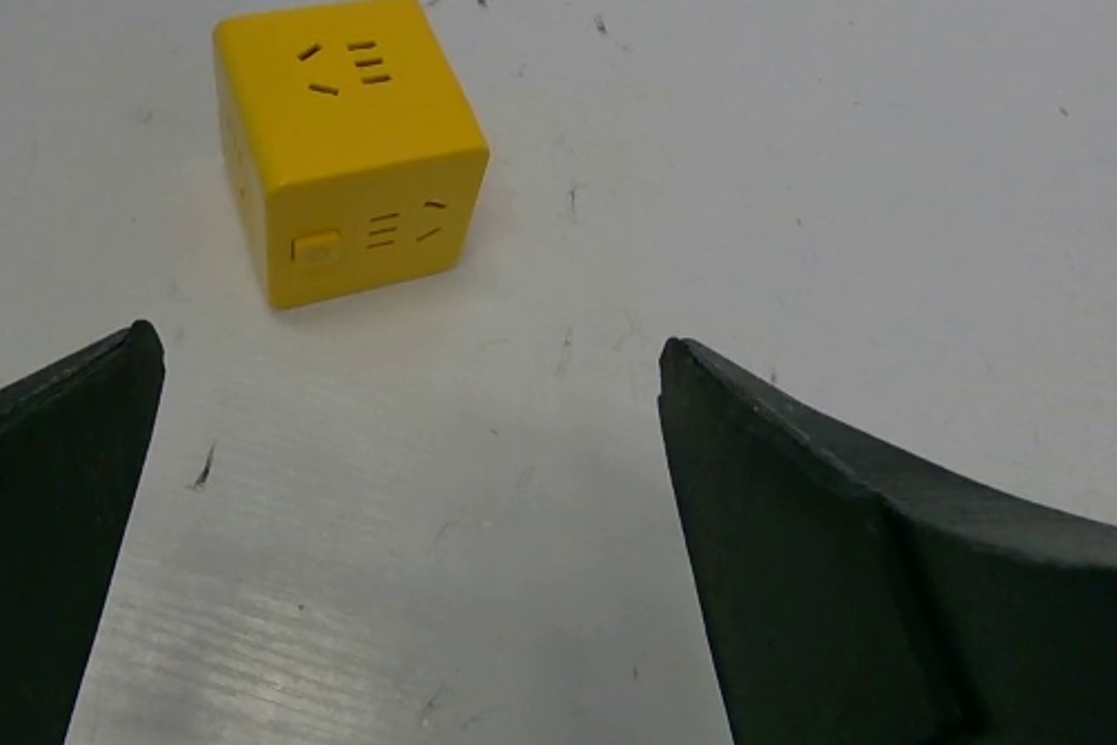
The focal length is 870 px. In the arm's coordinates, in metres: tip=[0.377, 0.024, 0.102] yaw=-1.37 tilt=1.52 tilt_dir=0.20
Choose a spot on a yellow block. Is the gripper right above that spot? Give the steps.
Yellow block: pixel (352, 143)
Spot straight below the gripper: (363, 528)
Gap right in the picture ≈ -0.014 m
Gap up in the picture ≈ 0.073 m
Picture right, in the arm's axes = (cos(yaw), sin(yaw)) = (cos(-1.37), sin(-1.37)) = (0.199, -0.980)
Picture up, in the arm's axes = (-sin(yaw), cos(yaw)) = (0.980, 0.199)
Move = gap right × picture right + gap up × picture up = -0.014 × (0.199, -0.980) + 0.073 × (0.980, 0.199) = (0.069, 0.028) m
New position = tip + move = (0.377, 0.024) + (0.069, 0.028) = (0.446, 0.052) m
Distance to move = √(0.069² + 0.028²) = 0.074 m
Lined up (within 0.02 m)? 0.074 ≥ 0.02, so no
